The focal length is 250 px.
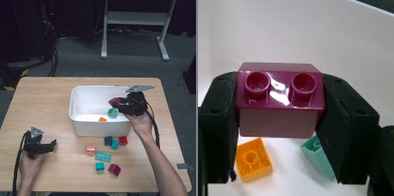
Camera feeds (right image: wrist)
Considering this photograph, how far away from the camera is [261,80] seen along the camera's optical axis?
9.7cm

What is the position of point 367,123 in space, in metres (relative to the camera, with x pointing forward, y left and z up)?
(0.078, -0.021, -0.007)

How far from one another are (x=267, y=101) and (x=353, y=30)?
0.410 feet

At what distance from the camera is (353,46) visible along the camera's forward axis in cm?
20.5

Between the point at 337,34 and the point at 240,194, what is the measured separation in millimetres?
173

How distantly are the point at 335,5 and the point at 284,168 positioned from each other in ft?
0.531

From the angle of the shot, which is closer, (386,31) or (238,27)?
(386,31)

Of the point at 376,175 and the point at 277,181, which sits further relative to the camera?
the point at 277,181

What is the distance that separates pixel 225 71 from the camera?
0.323 m

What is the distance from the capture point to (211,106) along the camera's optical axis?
77mm

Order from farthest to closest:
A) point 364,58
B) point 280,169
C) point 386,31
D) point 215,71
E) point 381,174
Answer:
point 215,71
point 280,169
point 364,58
point 386,31
point 381,174

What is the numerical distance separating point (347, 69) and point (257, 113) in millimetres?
146

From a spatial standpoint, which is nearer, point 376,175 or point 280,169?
point 376,175

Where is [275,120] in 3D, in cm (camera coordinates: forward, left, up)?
(9.8, 0.8, -0.9)

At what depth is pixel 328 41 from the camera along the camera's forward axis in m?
0.217

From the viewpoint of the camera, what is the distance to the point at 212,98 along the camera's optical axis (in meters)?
0.082

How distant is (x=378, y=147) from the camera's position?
0.254 feet

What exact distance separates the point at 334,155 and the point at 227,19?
0.745 ft

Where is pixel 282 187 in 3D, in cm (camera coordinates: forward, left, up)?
(24.9, 1.4, -8.7)

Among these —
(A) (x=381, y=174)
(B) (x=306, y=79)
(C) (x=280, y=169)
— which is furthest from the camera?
(C) (x=280, y=169)

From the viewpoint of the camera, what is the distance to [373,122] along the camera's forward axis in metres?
0.078

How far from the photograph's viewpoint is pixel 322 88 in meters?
0.100
